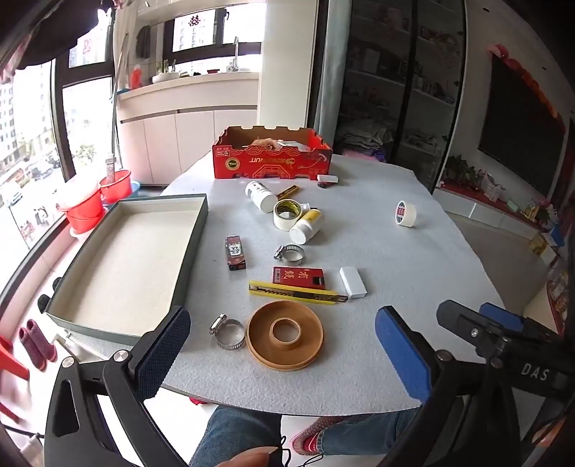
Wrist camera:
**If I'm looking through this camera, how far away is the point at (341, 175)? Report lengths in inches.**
26.0 inches

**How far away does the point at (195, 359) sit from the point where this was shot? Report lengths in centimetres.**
19.3 centimetres

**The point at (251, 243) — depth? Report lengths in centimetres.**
36.5 centimetres

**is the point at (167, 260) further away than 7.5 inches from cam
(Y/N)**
Y

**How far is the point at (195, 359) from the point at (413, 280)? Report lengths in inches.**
14.0 inches

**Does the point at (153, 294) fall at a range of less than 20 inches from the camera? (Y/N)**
Y

